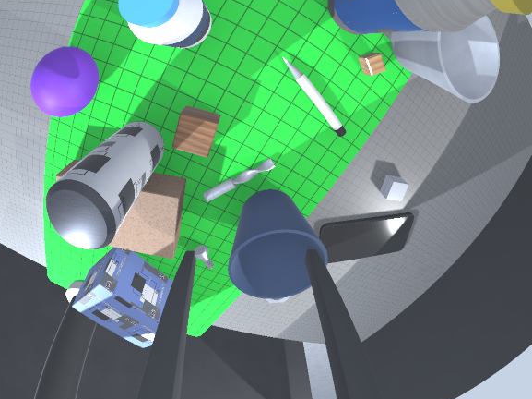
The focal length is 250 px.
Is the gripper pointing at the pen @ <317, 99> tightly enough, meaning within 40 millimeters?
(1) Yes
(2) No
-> (2)
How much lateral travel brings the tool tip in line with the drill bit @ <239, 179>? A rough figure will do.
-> left 5 millimeters
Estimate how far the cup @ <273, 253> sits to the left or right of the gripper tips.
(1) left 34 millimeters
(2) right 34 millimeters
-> (2)
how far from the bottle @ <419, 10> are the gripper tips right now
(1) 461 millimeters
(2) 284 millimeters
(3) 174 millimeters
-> (3)
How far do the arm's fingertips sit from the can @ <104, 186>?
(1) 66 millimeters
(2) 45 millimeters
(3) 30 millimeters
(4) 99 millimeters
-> (4)
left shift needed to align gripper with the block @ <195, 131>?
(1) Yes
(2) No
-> (1)
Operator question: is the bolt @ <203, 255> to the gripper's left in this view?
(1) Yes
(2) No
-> (1)
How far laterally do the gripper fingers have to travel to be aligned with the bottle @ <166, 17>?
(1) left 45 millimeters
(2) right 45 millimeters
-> (1)
